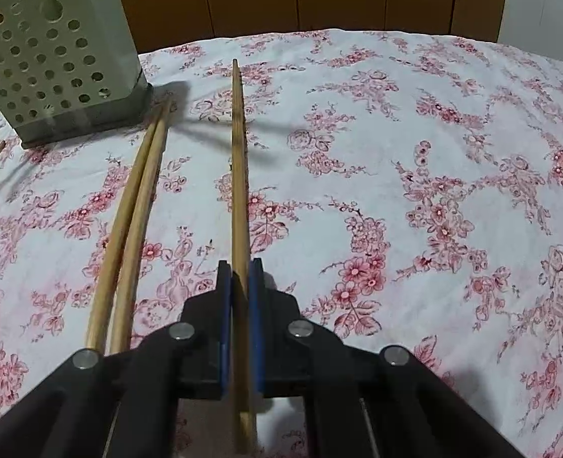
**Question:** dist the spot at pixel (127, 271) to the spot at pixel (358, 3)? (in centimetres) Just the number.
**Answer:** 143.6

**Question:** Which is the more faraway one, the spot at pixel (386, 203) or the spot at pixel (300, 392)?
**Answer:** spot at pixel (386, 203)

**Question:** Does the spot at pixel (455, 198) sit beyond the 10 cm mark from the camera?
**Answer:** yep

**Question:** What distance is the spot at pixel (358, 3) from the camera at? (in centimetres) Just the number.
**Answer:** 107.6

**Question:** What distance separates the spot at pixel (127, 271) from the camera? (in centimetres) Just the number.
**Answer:** 13.3

